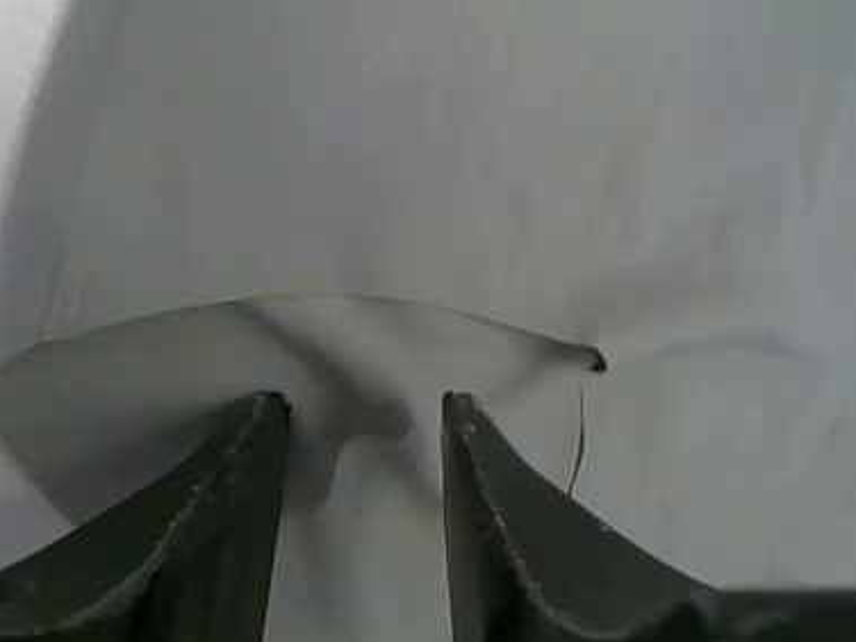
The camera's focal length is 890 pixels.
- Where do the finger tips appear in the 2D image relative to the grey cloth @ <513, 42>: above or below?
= below
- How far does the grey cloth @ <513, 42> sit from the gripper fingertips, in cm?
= 7.0
